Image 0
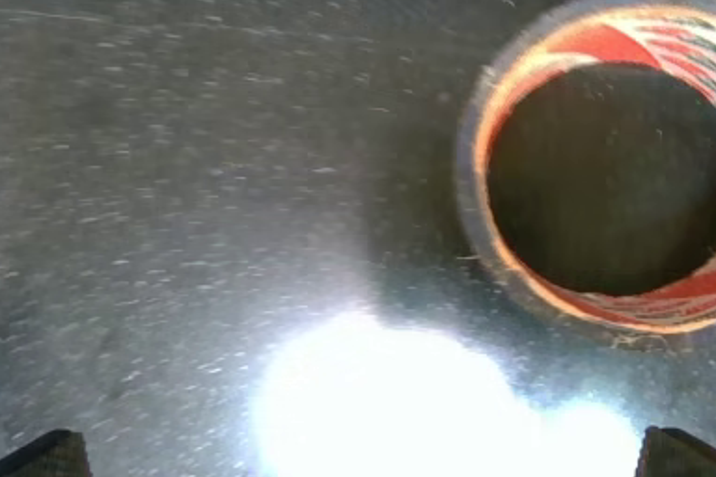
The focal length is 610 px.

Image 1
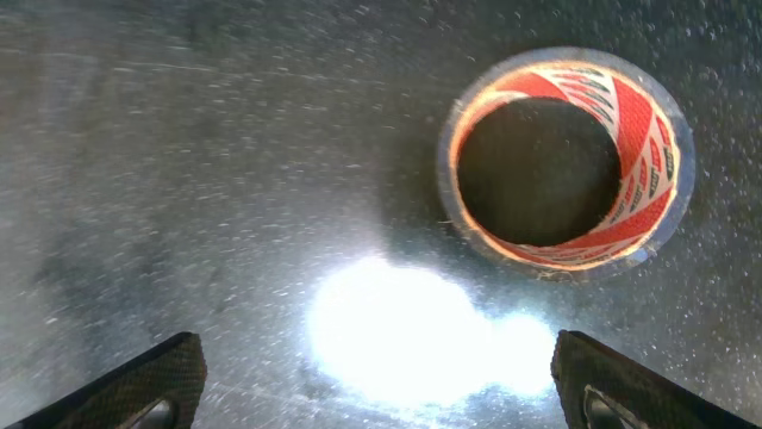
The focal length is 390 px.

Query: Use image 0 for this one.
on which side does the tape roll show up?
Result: right
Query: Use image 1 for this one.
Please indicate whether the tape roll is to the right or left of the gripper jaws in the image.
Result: right
